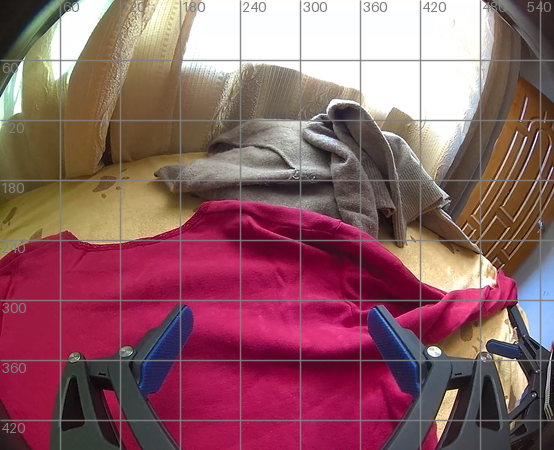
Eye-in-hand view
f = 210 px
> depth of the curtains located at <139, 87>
174 millimeters
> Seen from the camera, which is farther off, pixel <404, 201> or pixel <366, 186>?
pixel <404, 201>
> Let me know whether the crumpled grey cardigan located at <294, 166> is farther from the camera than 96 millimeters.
yes
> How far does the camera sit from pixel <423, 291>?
152 millimeters
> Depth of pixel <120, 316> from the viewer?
113 millimeters
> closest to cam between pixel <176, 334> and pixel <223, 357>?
pixel <176, 334>
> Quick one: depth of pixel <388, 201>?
218 millimeters
